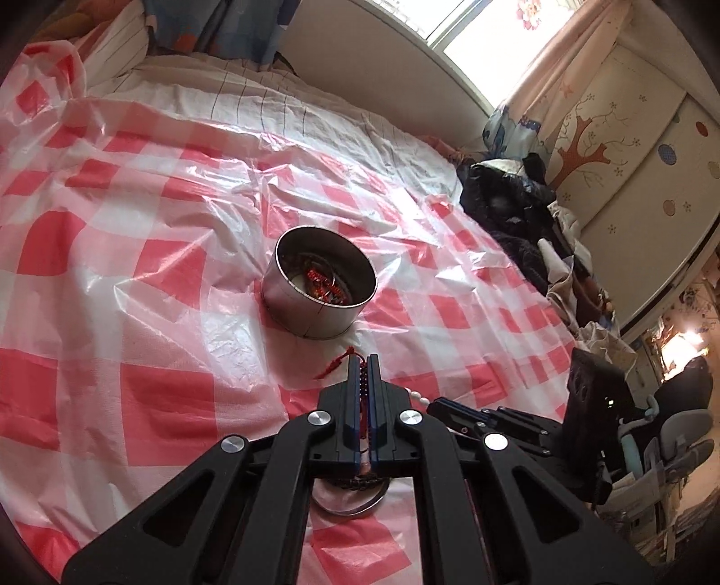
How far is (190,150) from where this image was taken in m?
0.283

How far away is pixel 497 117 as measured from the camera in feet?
3.235

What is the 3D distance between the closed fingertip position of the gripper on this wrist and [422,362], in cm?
16.0

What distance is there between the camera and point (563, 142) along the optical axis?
111.6cm

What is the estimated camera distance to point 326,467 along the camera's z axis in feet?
0.211

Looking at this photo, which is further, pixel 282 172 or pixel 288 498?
pixel 282 172

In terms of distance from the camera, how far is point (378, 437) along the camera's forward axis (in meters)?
0.073

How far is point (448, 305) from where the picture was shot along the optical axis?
369mm

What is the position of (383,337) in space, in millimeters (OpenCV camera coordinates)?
(26, 43, 272)

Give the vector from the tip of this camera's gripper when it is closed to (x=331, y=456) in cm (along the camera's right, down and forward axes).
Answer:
(-0.7, 0.9, -6.5)

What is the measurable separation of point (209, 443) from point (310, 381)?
97 millimetres

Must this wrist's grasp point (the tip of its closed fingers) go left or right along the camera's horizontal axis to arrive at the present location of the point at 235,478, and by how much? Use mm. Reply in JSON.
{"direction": "left", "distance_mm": 30}

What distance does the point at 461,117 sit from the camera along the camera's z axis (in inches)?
42.45

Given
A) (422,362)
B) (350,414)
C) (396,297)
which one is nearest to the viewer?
(350,414)

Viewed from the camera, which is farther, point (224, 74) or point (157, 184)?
point (224, 74)

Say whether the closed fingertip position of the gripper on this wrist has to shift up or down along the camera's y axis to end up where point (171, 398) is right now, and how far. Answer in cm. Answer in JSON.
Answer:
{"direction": "down", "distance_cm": 2.2}

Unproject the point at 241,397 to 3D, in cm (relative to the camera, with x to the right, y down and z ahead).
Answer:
(-6.9, 6.2, 14.9)

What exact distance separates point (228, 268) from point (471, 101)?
4.496 ft

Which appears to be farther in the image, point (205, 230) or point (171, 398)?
point (205, 230)

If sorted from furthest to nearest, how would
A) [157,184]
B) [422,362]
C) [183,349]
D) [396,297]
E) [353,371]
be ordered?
1. [396,297]
2. [422,362]
3. [157,184]
4. [183,349]
5. [353,371]

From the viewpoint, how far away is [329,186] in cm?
43.0

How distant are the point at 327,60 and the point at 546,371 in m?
1.092

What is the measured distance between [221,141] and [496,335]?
0.467m

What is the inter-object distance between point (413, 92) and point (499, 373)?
110.9 cm

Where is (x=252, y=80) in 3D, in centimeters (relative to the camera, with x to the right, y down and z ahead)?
(-26.6, -54.3, 51.6)

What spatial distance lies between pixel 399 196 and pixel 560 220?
0.635m

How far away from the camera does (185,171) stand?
24.3cm
